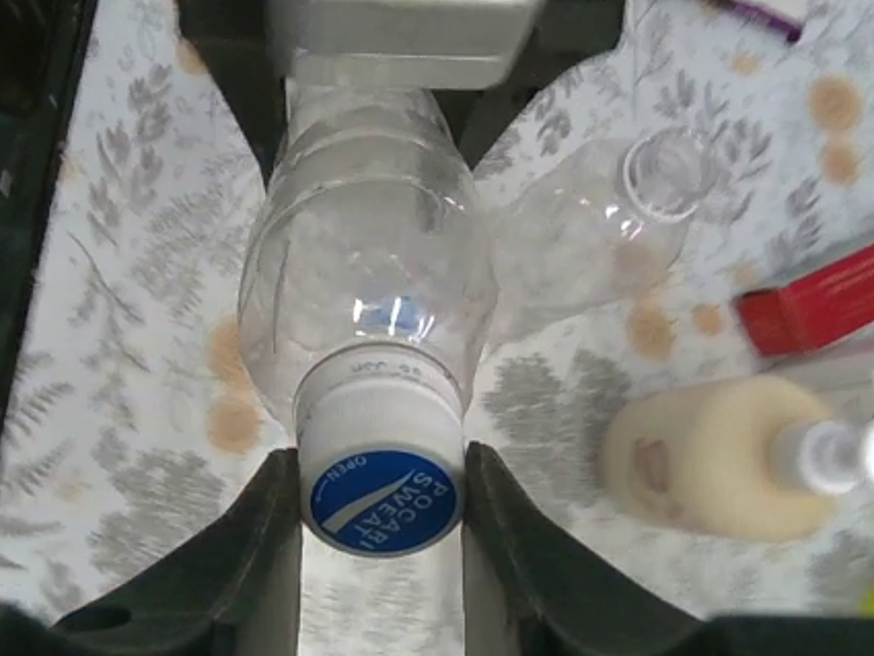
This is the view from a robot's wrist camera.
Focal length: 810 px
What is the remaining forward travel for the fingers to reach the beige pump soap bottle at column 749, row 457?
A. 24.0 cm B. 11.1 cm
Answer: B
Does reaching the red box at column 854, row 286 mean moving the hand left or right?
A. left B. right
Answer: B
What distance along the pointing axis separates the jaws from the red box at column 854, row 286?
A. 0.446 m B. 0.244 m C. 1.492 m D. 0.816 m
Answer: B
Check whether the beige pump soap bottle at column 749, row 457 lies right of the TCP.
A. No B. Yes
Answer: B
